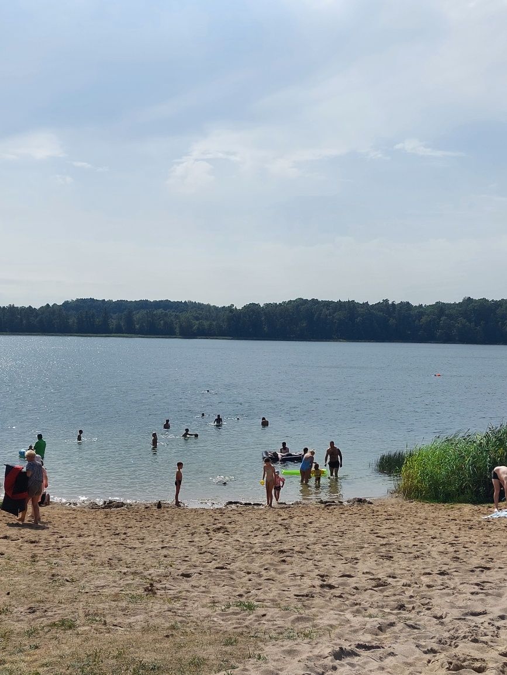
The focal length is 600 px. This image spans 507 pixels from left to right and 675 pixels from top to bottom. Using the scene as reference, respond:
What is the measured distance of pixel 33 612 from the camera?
7348 mm

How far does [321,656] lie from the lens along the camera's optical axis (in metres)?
6.09

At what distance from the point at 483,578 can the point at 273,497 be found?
12518 mm

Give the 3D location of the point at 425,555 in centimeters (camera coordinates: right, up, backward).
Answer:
(289, -367, -1016)

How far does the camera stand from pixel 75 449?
2898 centimetres

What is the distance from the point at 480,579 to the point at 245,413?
3514 cm

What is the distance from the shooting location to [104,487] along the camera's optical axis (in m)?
21.9

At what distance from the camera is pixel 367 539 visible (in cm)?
1154

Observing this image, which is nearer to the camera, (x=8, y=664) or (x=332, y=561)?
(x=8, y=664)

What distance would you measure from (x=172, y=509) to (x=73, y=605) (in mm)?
9960

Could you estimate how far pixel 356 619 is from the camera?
720cm

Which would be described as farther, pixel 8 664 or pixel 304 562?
pixel 304 562

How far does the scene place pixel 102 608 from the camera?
7508 mm

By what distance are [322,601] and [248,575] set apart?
157cm

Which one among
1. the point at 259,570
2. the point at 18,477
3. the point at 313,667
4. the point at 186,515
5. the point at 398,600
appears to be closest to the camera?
the point at 313,667

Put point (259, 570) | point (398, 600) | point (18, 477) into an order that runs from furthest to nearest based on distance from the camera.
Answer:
point (18, 477) → point (259, 570) → point (398, 600)

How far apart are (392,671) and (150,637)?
258 cm

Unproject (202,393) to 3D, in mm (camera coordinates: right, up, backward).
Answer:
(-4773, -5239, -56719)

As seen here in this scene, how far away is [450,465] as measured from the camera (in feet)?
60.7

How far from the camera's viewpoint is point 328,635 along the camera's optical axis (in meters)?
6.73

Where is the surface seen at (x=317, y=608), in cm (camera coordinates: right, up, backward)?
(80, -342, -761)

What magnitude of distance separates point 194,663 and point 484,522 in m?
9.36

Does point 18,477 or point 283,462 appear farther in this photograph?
point 283,462
